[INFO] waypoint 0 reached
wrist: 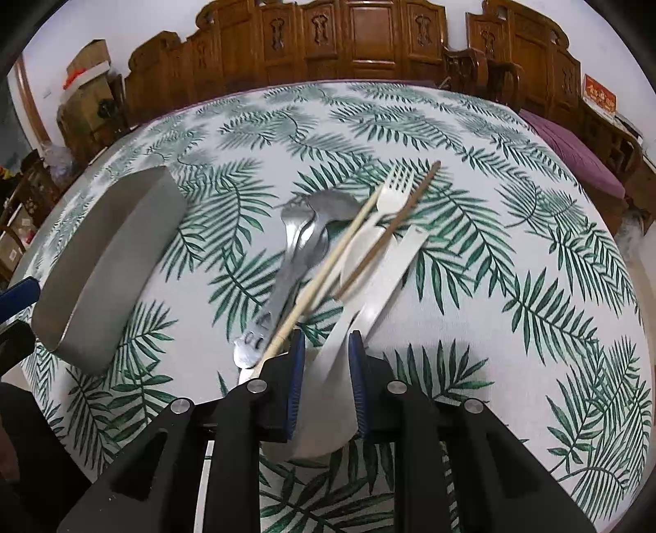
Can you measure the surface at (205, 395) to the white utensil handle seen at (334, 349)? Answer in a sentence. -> Taking depth into account, the surface at (205, 395) and the white utensil handle seen at (334, 349) are 3.4 in apart.
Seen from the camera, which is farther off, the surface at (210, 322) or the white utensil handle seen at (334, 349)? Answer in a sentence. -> Comparing how far the surface at (210, 322) and the white utensil handle seen at (334, 349) are from the camera, the farther is the surface at (210, 322).
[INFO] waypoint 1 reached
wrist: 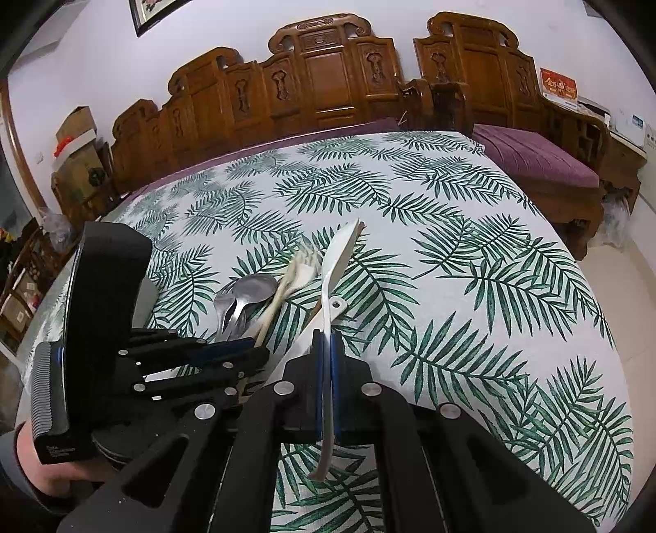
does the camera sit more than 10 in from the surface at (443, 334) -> No.
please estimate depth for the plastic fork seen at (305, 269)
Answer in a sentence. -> The depth at the plastic fork seen at (305, 269) is 10.3 in.
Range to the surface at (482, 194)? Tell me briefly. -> The surface at (482, 194) sits 12.0 in from the camera.
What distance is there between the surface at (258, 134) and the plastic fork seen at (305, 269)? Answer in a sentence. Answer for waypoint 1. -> A straight line from the surface at (258, 134) to the plastic fork seen at (305, 269) would be 48.4 in long.
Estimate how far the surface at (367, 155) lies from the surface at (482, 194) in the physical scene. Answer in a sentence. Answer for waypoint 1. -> Measured point to point, the surface at (482, 194) and the surface at (367, 155) are 9.8 in apart.
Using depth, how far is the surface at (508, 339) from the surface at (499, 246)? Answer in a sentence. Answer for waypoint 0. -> Measured in 3D, the distance from the surface at (508, 339) to the surface at (499, 246) is 3.2 in.
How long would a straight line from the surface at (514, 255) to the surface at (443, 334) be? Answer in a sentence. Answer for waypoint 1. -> The surface at (443, 334) lies at a distance from the surface at (514, 255) of about 5.3 in.
